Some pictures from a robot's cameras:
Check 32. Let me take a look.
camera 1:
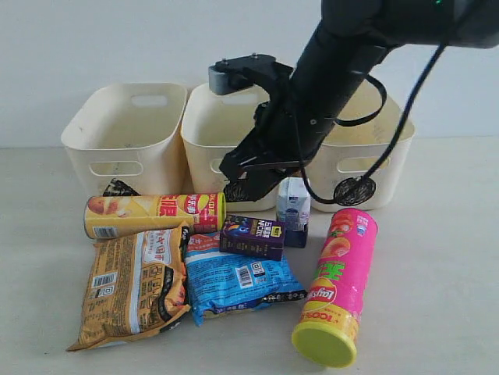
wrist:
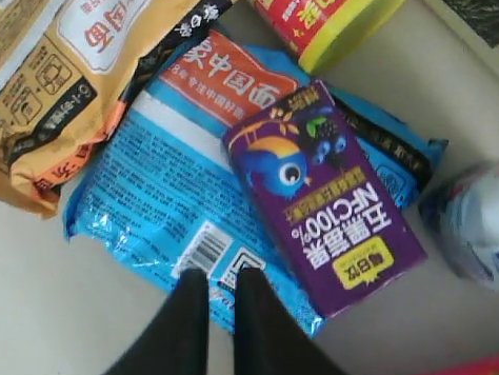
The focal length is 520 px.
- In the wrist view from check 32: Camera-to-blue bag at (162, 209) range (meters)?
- Approx. 0.248 m.
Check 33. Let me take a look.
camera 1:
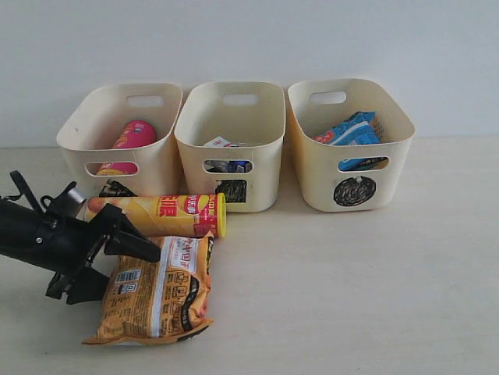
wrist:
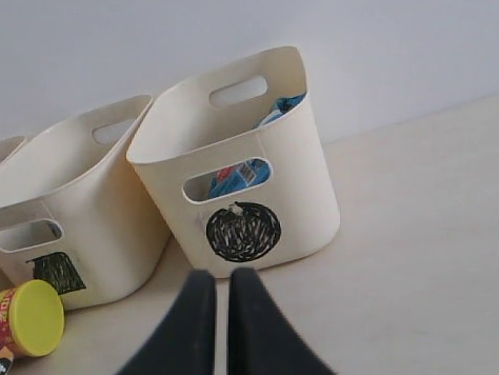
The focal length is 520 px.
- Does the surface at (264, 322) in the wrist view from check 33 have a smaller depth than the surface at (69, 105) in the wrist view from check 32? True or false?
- True.
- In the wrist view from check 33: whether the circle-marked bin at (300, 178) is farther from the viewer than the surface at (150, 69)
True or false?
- False.
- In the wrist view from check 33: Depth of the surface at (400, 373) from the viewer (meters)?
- Approx. 0.354 m.
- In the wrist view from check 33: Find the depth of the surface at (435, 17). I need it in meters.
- Approx. 0.590 m.
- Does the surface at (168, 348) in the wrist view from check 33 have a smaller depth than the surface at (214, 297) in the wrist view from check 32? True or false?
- True.
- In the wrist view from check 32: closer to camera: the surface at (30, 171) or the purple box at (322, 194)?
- The purple box at (322, 194).
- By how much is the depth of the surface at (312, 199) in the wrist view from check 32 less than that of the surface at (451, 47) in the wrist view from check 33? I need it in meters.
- 0.390 m.
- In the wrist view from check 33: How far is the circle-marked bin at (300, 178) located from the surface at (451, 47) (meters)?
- Approx. 0.286 m.
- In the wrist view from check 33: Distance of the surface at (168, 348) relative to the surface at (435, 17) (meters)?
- Approx. 0.594 m.
